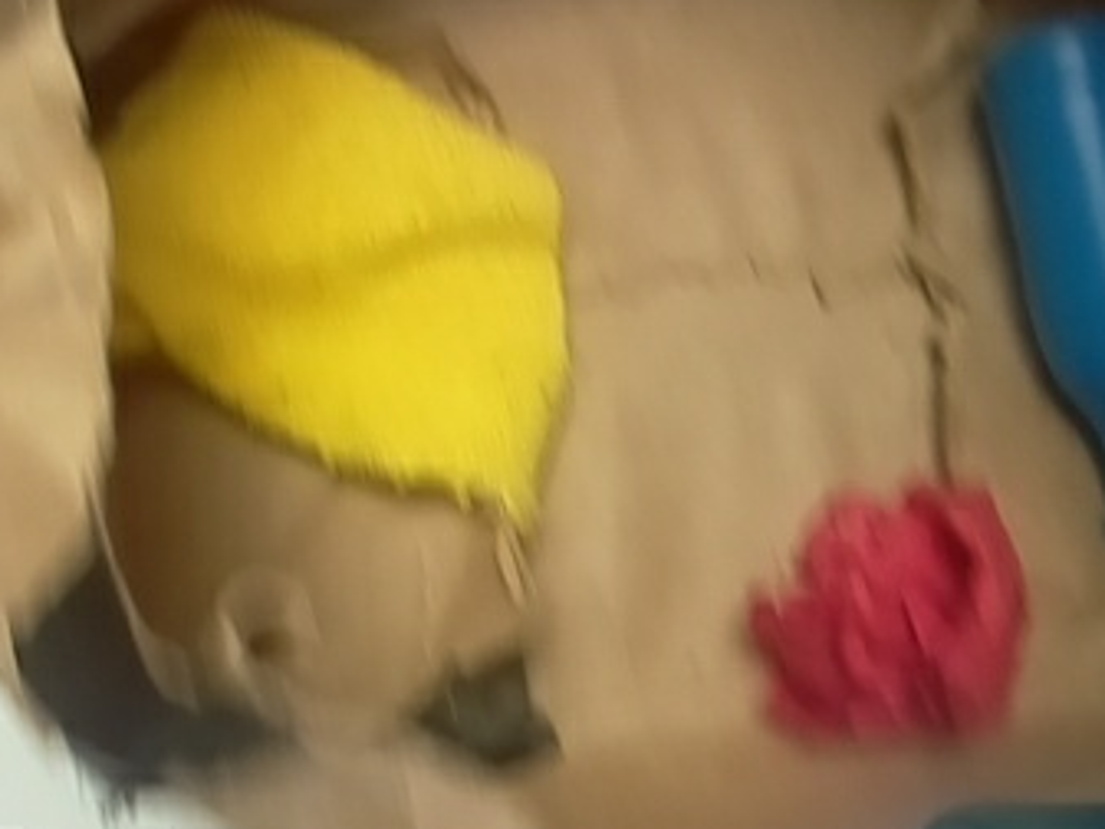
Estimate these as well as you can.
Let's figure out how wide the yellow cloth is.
I'd estimate 10.4 cm.
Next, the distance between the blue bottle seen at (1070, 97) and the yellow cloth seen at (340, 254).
Close to 15.0 cm.
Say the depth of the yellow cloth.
Estimated at 22.0 cm.
